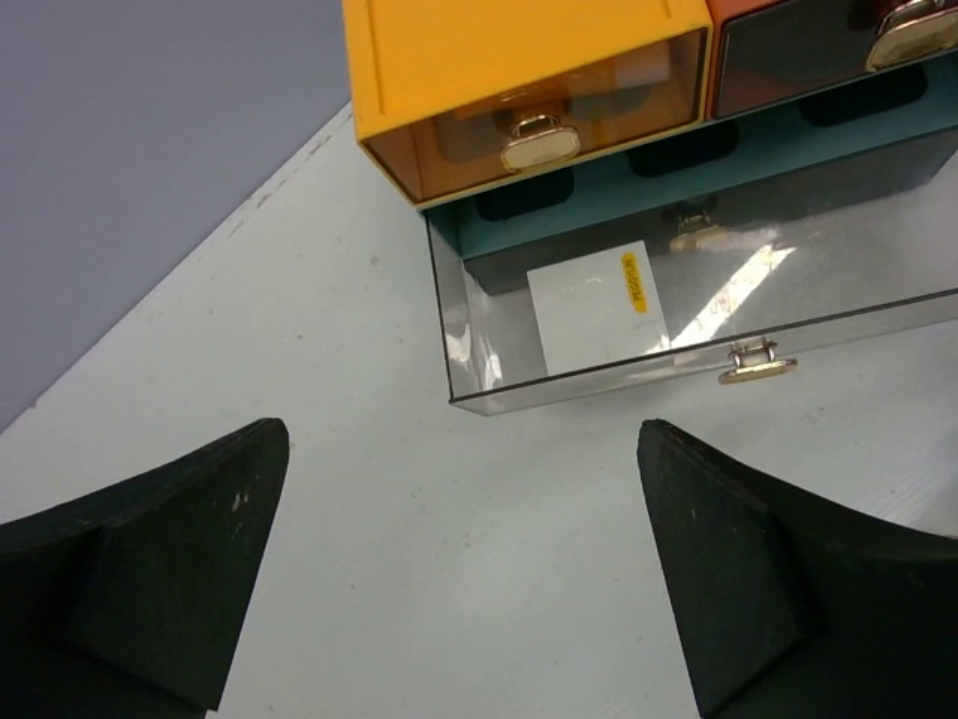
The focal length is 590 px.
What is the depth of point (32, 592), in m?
0.067
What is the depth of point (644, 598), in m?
0.405
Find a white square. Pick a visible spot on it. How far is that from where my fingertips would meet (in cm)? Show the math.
Where the fingertips would meet: pixel (459, 431), depth ≈ 14.9 cm
White square: pixel (596, 300), depth ≈ 36.2 cm
Ahead = object depth − fingertip depth = 36.2 − 14.9 = 21.3 cm
Right of the fingertips ≈ 7.6 cm
Down from the fingertips ≈ -5.8 cm
Total distance = √(ahead² + right² + down²) = √(21.3² + 7.6² + (-5.8)²) = 23.3 cm
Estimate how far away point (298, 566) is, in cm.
48.2
